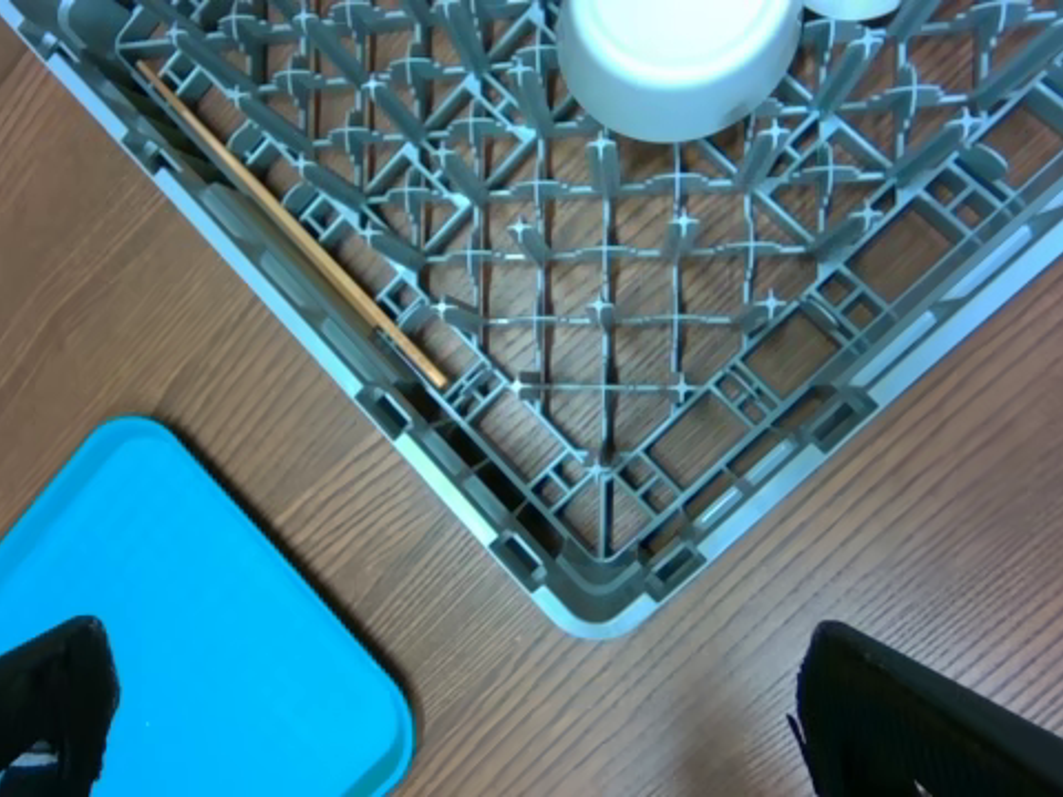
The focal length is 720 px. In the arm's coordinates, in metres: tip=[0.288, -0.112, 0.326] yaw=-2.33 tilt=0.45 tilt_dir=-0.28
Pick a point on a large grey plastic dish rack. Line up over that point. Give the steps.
Large grey plastic dish rack: pixel (601, 565)
Spot straight below the gripper: (580, 441)
Gap right in the image ≈ 0.013 m
Gap up in the image ≈ -0.066 m
Image right, in the arm's axes = (cos(yaw), sin(yaw)) = (cos(-2.33), sin(-2.33)) = (-0.688, -0.725)
Image up, in the arm's axes = (-sin(yaw), cos(yaw)) = (0.725, -0.688)
Move = gap right * image right + gap up * image up = 0.013 * (-0.688, -0.725) + (-0.066) * (0.725, -0.688) = (-0.057, 0.036) m
Goal = tip + move = (0.288, -0.112) + (-0.057, 0.036) = (0.231, -0.076) m
Distance to move = sqrt((-0.057)^2 + 0.036^2) = 0.067 m
Already lined up (within 0.02 m)? 0.067 >= 0.02, so no
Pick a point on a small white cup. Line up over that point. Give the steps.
Small white cup: pixel (669, 63)
Spot straight below the gripper: (580, 441)
Gap right in the image ≈ 0.041 m
Gap up in the image ≈ 0.175 m
Image right, in the arm's axes = (cos(yaw), sin(yaw)) = (cos(-2.33), sin(-2.33)) = (-0.688, -0.725)
Image up, in the arm's axes = (-sin(yaw), cos(yaw)) = (0.725, -0.688)
Move = gap right * image right + gap up * image up = 0.041 * (-0.688, -0.725) + 0.175 * (0.725, -0.688) = (0.099, -0.150) m
Goal = tip + move = (0.288, -0.112) + (0.099, -0.150) = (0.387, -0.262) m
Distance to move = sqrt(0.099^2 + (-0.150)^2) = 0.180 m
Already lined up (within 0.02 m)? 0.180 >= 0.02, so no
